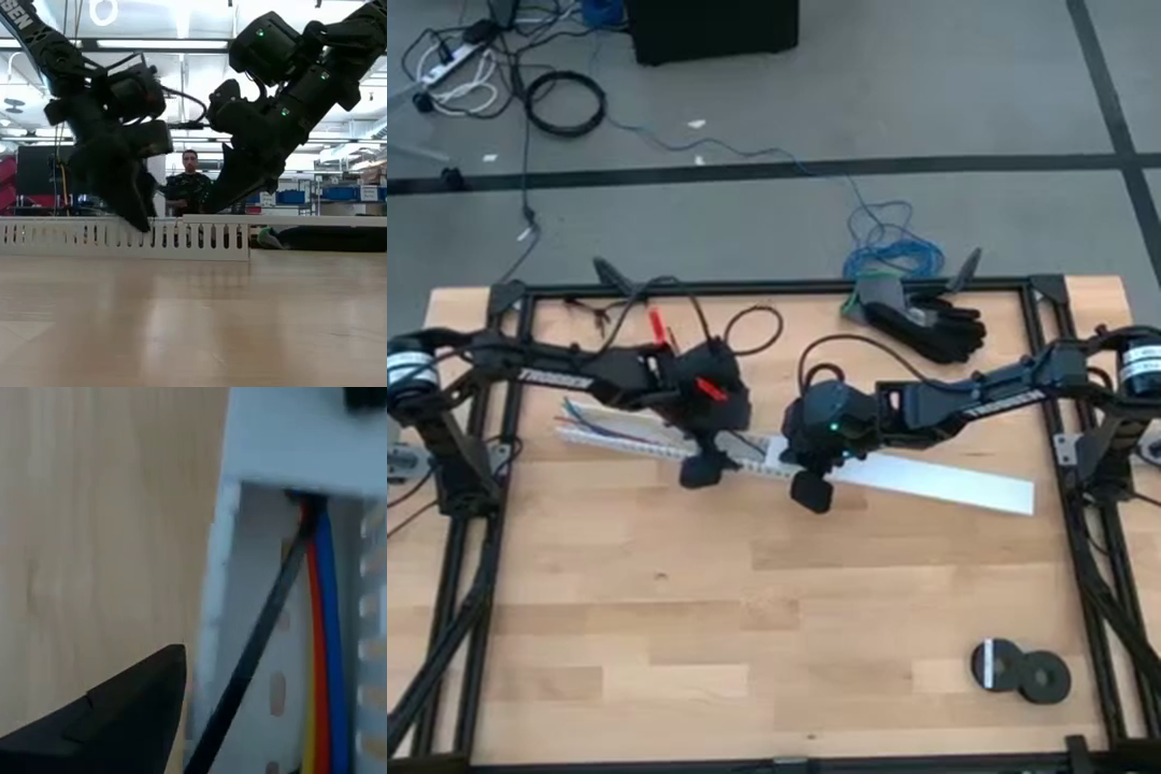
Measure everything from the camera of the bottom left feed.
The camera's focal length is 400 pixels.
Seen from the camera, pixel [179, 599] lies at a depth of 14.2 cm.
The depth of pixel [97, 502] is 15.4 cm.
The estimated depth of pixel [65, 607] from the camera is 14.4 cm.
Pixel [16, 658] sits 14.1 cm from the camera.
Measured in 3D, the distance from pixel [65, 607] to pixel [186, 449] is 7.4 cm.
